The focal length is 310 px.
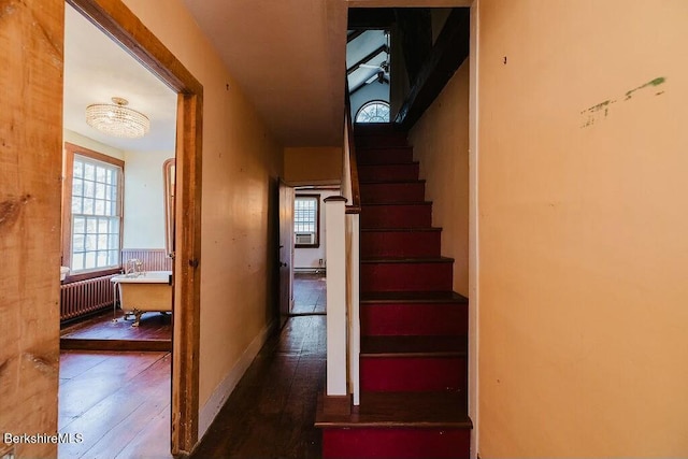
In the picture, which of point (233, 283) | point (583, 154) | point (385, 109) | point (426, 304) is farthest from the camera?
point (385, 109)

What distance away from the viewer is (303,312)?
16.2ft

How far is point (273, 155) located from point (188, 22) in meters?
2.28

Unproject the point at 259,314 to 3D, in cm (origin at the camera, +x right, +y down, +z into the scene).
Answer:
(-92, 93, 339)

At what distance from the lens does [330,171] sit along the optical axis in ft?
15.2

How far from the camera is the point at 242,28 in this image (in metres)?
1.90

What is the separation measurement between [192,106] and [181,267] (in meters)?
0.92

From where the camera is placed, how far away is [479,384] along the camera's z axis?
56.5 inches

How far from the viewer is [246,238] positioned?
2.90 m

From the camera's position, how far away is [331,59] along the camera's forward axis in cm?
224

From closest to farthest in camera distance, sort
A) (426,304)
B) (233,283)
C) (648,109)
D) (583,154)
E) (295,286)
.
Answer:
(648,109)
(583,154)
(426,304)
(233,283)
(295,286)

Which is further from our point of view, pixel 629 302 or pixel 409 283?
pixel 409 283

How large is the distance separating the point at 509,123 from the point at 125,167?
20.0 feet

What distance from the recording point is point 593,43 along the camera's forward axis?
2.54 feet

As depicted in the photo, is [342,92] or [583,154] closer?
[583,154]

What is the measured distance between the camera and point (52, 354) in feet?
3.03

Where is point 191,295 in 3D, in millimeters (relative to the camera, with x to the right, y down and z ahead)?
(-876, 377, 1790)

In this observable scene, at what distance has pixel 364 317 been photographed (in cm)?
210

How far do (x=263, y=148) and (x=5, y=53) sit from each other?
109 inches

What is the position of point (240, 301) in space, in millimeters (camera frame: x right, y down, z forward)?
(-904, 628, 2711)

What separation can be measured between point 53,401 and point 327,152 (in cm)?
413

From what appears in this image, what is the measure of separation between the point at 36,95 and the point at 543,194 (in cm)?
150
